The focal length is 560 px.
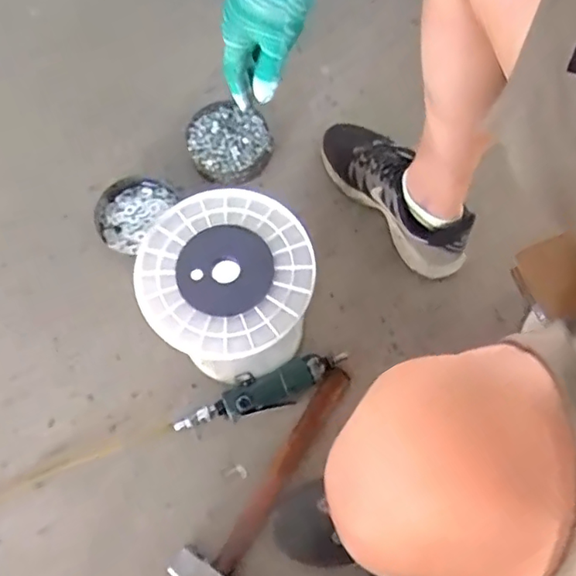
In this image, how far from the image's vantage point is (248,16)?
1.592 feet

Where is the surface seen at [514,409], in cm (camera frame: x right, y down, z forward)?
(10.6, 5.7, 26.2)

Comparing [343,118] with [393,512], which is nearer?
[393,512]

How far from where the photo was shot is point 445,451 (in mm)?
256

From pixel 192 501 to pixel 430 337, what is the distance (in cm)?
39.5

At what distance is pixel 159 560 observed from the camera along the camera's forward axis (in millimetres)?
710

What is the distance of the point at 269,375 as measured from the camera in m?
0.757

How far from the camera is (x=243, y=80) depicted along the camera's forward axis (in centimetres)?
54.1

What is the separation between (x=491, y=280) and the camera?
0.804 metres

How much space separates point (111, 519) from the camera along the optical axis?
28.42 inches

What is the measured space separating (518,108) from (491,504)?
0.384 metres

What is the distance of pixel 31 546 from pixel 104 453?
5.43 inches

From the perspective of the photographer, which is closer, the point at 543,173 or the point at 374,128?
the point at 543,173

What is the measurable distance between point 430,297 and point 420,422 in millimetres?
556

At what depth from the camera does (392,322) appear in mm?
798

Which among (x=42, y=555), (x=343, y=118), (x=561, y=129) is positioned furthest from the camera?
(x=343, y=118)

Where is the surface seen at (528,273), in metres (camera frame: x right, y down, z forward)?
(0.259, -0.015, 0.600)

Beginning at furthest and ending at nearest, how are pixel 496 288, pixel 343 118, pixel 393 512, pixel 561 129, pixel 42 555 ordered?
pixel 343 118 > pixel 496 288 > pixel 42 555 > pixel 561 129 > pixel 393 512

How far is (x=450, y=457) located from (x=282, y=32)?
0.385 m

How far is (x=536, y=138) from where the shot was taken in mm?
501

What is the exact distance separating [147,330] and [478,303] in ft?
1.581

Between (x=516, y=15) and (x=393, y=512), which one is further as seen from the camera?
(x=516, y=15)

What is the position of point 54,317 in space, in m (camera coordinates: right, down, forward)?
(-0.344, 0.043, 0.821)
